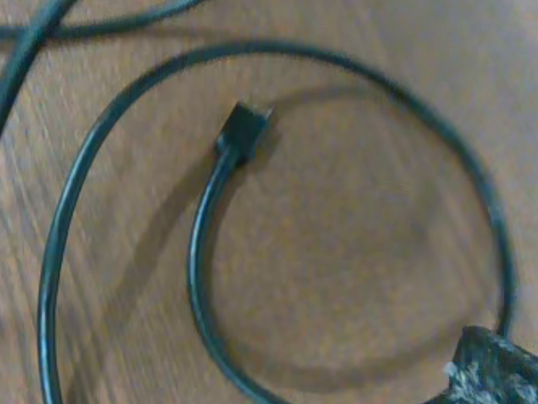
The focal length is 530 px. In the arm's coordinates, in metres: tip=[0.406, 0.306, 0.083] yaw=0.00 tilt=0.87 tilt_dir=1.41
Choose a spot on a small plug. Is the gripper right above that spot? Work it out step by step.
Small plug: pixel (244, 126)
Where the gripper would land: (149, 371)
Error right in the picture: about 0.034 m
Error up in the picture: about 0.092 m
Picture right, in the arm's axes = (cos(yaw), sin(yaw)) = (cos(0.00), sin(0.00)) = (1.000, 0.000)
Picture up, in the arm's axes = (-sin(yaw), cos(yaw)) = (0.000, 1.000)
Move = error right * picture right + error up * picture up = 0.034 * (1.000, 0.000) + 0.092 * (0.000, 1.000) = (0.034, 0.092) m
Target = tip + move = (0.406, 0.306) + (0.034, 0.092) = (0.440, 0.398) m
Length of the move = sqrt(0.034^2 + 0.092^2) = 0.098 m
Lined up (within 0.02 m)? 0.098 >= 0.02, so no
